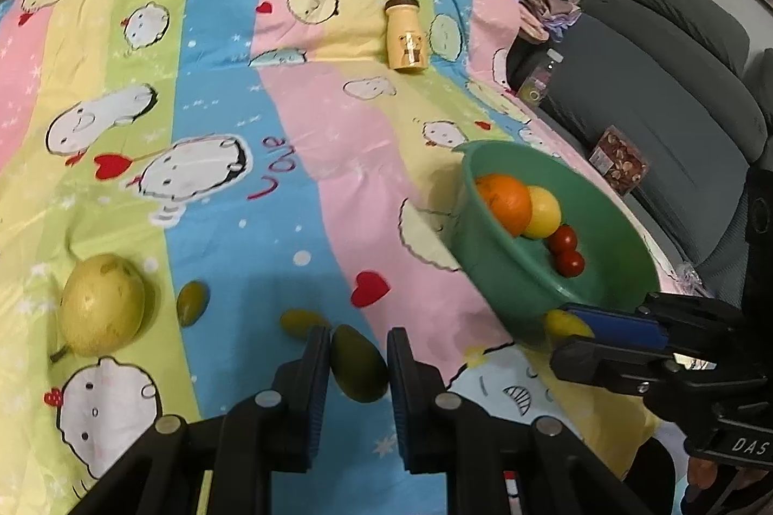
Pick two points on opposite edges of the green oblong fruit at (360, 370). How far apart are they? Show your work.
Physical size ≈ 3.1 cm
Edges: (338, 326), (375, 401)
Size in the image = √((375 − 338)² + (401 − 326)²) = 84 px
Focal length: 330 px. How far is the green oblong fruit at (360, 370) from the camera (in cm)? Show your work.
Distance from the camera = focal length × physical size / size in the image = 330 × 3.1 / 84 = 12.2 cm
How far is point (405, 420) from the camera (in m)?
0.076
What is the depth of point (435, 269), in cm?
22.6
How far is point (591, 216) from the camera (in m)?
0.289
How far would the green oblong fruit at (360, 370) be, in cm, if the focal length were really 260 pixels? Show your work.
Distance from the camera = focal length × physical size / size in the image = 260 × 3.1 / 84 = 9.6 cm
